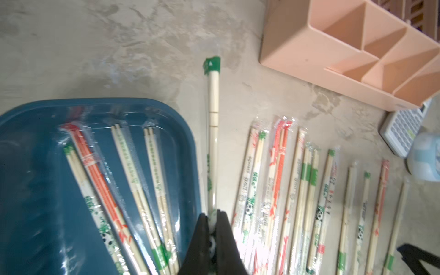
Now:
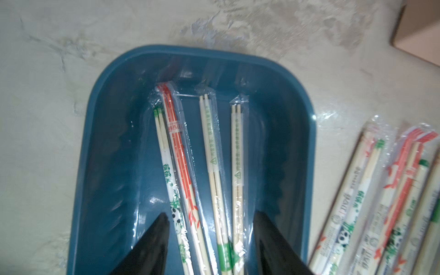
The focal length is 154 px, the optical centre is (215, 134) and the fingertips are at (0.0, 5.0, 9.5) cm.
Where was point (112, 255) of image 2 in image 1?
out of view
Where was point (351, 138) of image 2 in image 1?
[244, 135]
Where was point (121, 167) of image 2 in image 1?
[35, 213]
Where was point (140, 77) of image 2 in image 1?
[38, 124]
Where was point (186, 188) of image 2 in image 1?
[112, 212]
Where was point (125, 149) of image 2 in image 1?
[37, 194]
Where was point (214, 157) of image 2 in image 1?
[134, 177]
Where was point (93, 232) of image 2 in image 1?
out of view
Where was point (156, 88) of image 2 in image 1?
[61, 128]
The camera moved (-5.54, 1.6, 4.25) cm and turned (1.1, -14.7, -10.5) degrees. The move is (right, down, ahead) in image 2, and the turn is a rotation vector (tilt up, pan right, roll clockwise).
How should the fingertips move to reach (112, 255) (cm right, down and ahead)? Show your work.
Match in image 1: out of view, so can't triangulate
Estimated depth ~ 14.9 cm
Right of the camera ~ -9.9 cm
Down from the camera ~ 11.0 cm
From the fingertips = (right, down, depth) - fingertips = (-9.9, 11.0, 14.9) - (0.0, 5.0, 9.5) = (-9.9, 6.0, 5.4) cm
Between the fingers? no
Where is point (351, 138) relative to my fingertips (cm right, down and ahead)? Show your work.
Match in image 1: (244, 135)
Lens distortion: small
Corrected for the turn = (244, 135) rotated by (-1.1, 14.7, 10.5) degrees = (287, 148)
Disparity in x = 287 - 351 = -64 px
Pixels from centre = 287 - 215 = 72 px
Depth = (focal length * move right - pixels from centre * move ahead) / disparity = (154 * (-5.54) - 72 * 4.25) / (-64) = (-853.16 - 306) / (-64) = -1159.16 / (-64) = 18.1 cm
Right of the camera = (x - centre x) * depth / focal length = (351 - 215) * 18.1 / 154 = 16.0 cm
Down from the camera = (y - centre y) * depth / focal length = (138 - 134) * 18.1 / 154 = 0.5 cm
From the fingertips = (right, down, depth) - fingertips = (16.0, 0.5, 18.1) - (0.0, 5.0, 9.5) = (16.0, -4.5, 8.6) cm
Between the fingers? no
